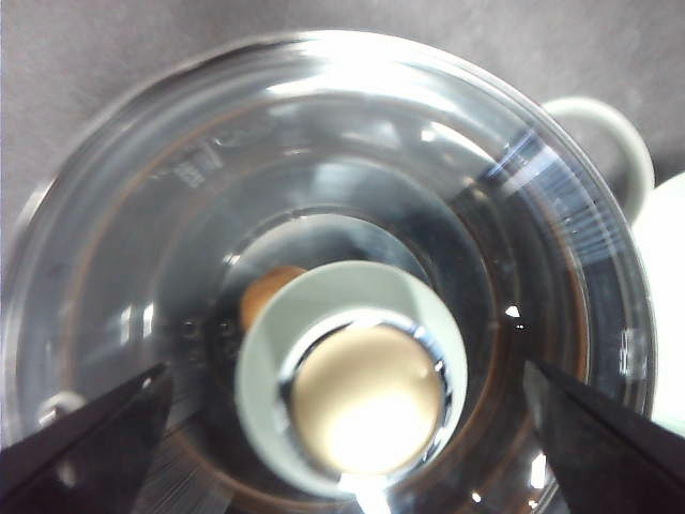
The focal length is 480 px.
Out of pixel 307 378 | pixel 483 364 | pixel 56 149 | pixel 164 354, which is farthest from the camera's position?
pixel 56 149

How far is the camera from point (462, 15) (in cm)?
33.5

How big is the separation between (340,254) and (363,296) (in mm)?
150

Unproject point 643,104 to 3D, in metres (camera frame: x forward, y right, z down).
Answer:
(0.346, 0.203, -0.107)

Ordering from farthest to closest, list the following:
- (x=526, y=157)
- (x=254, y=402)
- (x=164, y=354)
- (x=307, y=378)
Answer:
(x=164, y=354), (x=526, y=157), (x=254, y=402), (x=307, y=378)

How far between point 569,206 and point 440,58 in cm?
8.0

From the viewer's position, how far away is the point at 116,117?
17.0cm

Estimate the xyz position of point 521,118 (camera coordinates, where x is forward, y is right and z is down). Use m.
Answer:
(0.188, 0.064, -0.053)

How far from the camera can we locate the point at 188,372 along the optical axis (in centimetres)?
26.9

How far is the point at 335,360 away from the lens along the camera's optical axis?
0.125 metres

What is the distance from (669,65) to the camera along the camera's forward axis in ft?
1.145

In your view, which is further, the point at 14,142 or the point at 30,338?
the point at 14,142

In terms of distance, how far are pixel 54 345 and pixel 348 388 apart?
4.78 inches

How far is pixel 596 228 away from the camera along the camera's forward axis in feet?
0.649

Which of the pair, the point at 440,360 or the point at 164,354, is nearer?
the point at 440,360

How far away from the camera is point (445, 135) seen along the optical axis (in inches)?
8.08

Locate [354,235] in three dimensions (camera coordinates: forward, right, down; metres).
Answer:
(0.283, -0.001, -0.012)

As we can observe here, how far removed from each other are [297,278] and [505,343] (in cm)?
17.1

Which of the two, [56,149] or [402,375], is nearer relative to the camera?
[402,375]

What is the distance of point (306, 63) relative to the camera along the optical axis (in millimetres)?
184

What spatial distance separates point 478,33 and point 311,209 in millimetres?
177

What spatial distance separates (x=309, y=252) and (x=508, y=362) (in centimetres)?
12.7

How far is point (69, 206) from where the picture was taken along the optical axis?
17.3 cm
